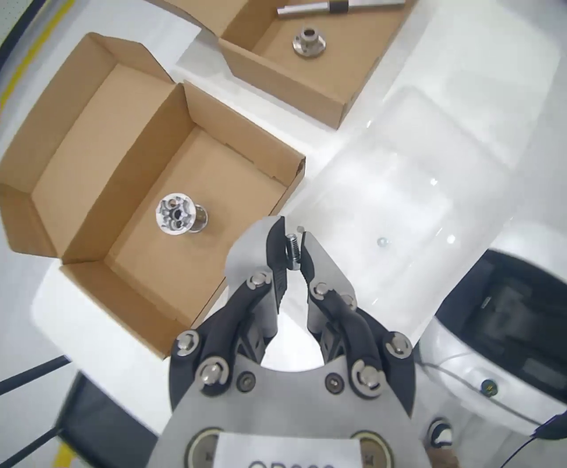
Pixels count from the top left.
Q1. I'd like the distance from the camera to the small threaded bolt at (293, 252). [millimeters]
A1. Approx. 128 millimetres.

Q2. How far is point (223, 345) from where the picture was taken (millimeters)?
A2. Approx. 68 millimetres.

Q3. Depth reading at point (167, 293) (millimeters)?
A3. Approx. 343 millimetres.

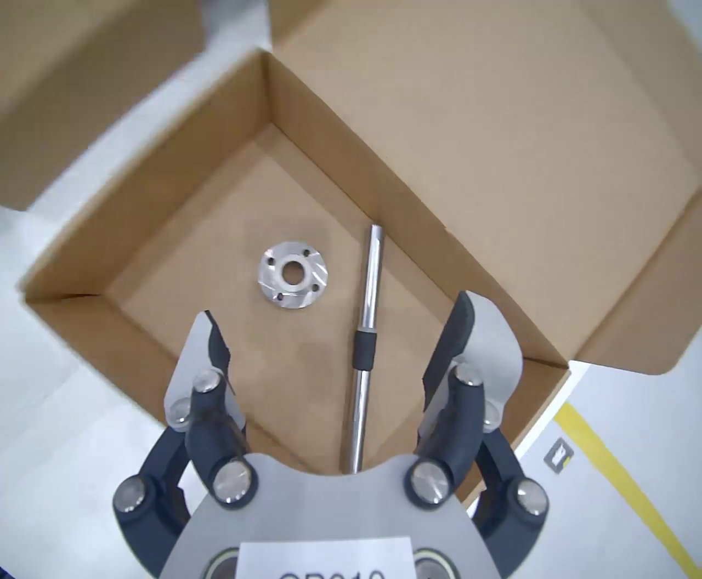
Q4. I'd like the distance from the camera to the metal rod at (367, 340). [millimeters]
A4. Approx. 223 millimetres.

Q5. How far is point (89, 285) from where the picture was taken (millimeters)?
A5. Approx. 190 millimetres.

Q6. Depth reading at point (432, 274) (millimeters)?
A6. Approx. 233 millimetres.

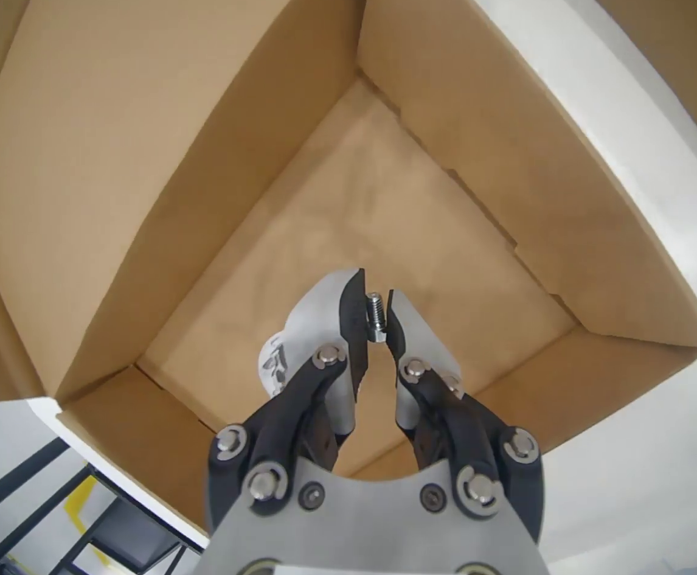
Q7. I'd like the distance from the camera to point (534, 411). [millimeters]
A7. Approx. 161 millimetres.

Q8. How far is the small threaded bolt at (376, 320) from where the picture was taken (millimeters)?
A8. Approx. 128 millimetres.

Q9. Depth reading at point (358, 20) (millimeters)?
A9. Approx. 134 millimetres.

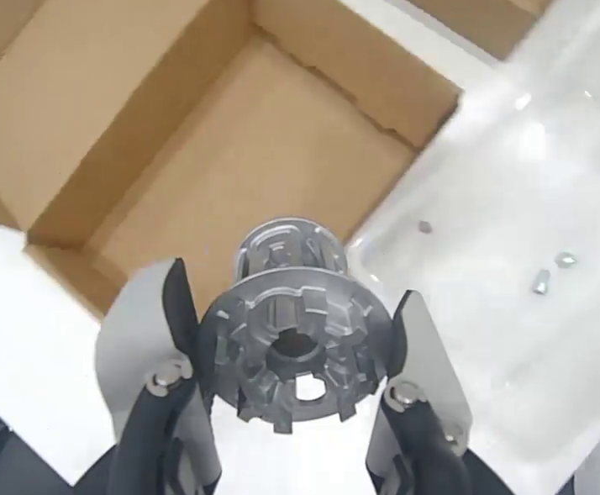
Q10. I'd like the distance from the camera to point (181, 415). [millimeters]
A10. Approx. 85 millimetres.

Q11. How far is the grey toothed metal hub at (288, 347) from where the picture was taken (millimeters)?
A11. Approx. 122 millimetres.

Q12. Depth reading at point (544, 435) (millimeters)?
A12. Approx. 354 millimetres.

